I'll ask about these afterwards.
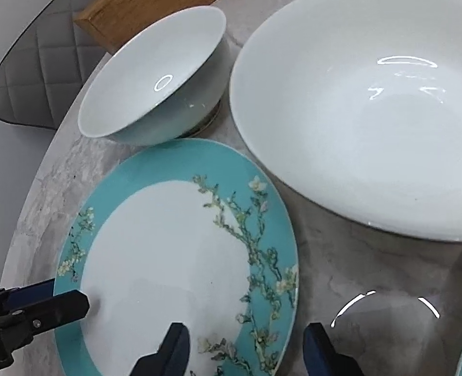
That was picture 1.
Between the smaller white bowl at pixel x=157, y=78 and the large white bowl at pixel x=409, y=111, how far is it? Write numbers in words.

Nineteen centimetres

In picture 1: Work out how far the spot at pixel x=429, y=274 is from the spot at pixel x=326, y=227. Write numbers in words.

Five centimetres

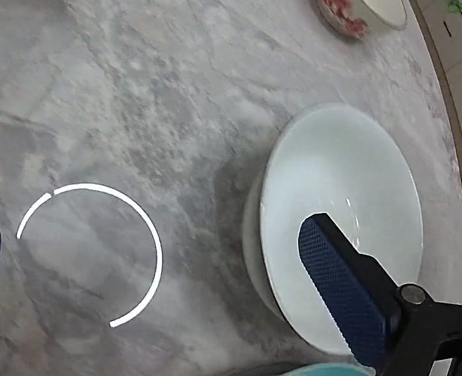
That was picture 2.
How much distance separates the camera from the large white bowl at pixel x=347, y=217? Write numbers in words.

Twenty-eight centimetres

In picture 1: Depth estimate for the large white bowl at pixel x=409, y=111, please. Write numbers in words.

Fourteen centimetres

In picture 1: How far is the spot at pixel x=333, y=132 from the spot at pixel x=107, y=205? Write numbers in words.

Sixteen centimetres

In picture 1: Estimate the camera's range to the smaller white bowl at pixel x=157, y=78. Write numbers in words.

Twenty-four centimetres

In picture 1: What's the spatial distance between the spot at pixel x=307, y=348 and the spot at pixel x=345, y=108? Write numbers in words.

Thirteen centimetres

